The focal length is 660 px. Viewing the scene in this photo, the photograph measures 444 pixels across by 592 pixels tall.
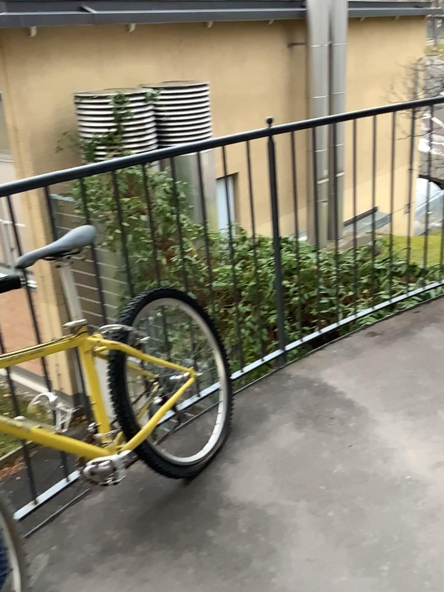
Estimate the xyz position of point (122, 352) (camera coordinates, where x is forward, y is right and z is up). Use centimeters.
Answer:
(205, -31, -17)

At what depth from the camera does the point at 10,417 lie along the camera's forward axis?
1662 mm

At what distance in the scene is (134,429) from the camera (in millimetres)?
2037

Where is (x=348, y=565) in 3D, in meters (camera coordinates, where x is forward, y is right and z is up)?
(1.77, 0.34, -0.73)

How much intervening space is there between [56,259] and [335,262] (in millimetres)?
1485

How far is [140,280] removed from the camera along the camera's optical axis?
2269mm

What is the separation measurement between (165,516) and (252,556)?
31cm

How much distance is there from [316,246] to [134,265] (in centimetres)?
103

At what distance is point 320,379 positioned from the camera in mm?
2733

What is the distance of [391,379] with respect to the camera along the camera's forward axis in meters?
2.70

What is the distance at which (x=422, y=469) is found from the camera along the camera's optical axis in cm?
214

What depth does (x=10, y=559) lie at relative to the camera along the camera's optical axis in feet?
5.20

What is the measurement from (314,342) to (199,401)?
787 mm

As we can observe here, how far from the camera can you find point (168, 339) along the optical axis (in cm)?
232

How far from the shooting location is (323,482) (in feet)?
6.95

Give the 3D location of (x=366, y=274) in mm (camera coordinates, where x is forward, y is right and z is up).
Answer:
(3226, 715, 105)

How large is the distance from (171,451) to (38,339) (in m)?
0.65
